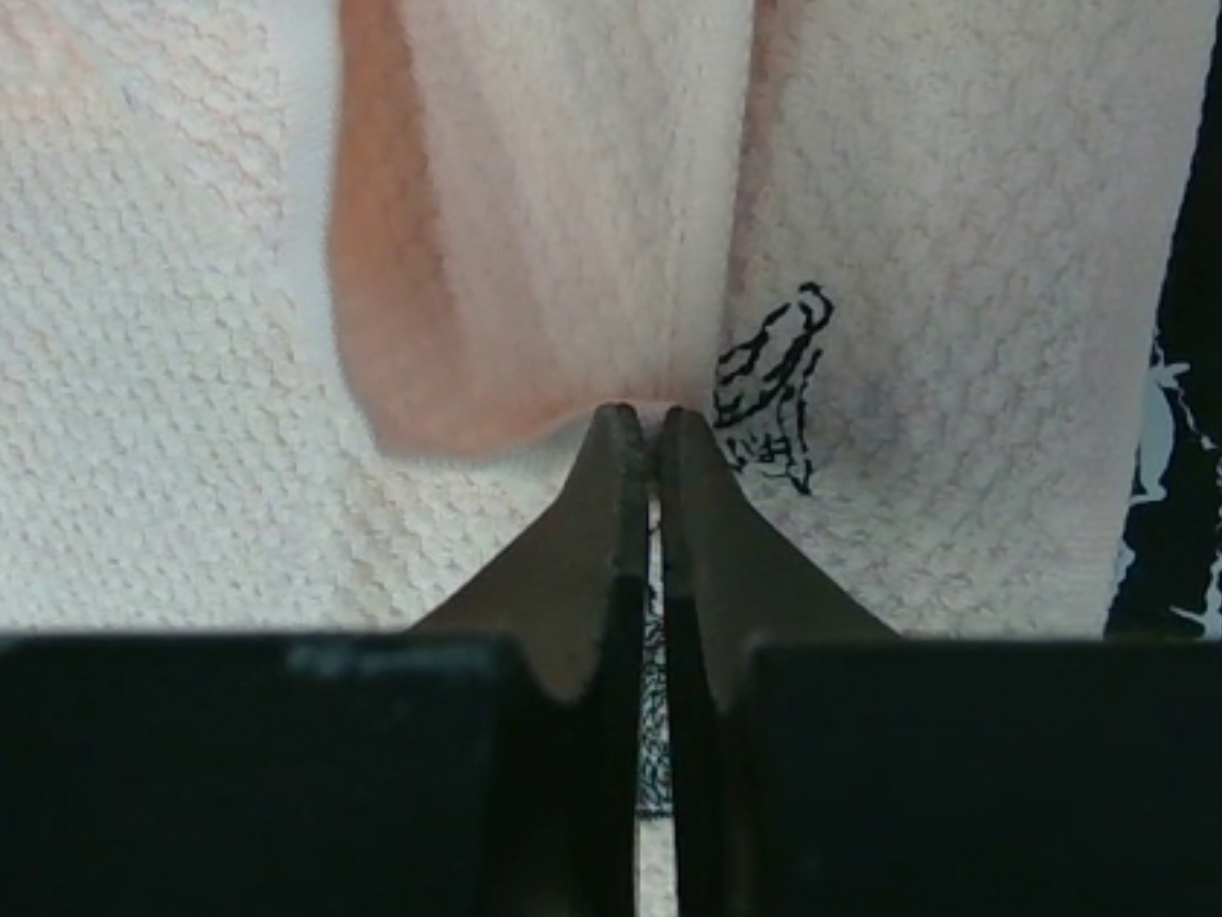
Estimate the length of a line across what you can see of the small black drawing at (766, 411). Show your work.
True size ~ 2.1 cm
Edges: (759, 470), (779, 305)
Size in the image = sqrt((779 - 759)**2 + (470 - 305)**2) = 166 px
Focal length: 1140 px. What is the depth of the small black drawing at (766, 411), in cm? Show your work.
Distance from the camera = focal length * true size / size in the image = 1140 * 2.1 / 166 = 14.4 cm
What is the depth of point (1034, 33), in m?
0.13
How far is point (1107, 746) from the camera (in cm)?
3.2
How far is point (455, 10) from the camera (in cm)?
14.8
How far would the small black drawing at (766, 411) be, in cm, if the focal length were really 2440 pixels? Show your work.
Distance from the camera = focal length * true size / size in the image = 2440 * 2.1 / 166 = 30.9 cm
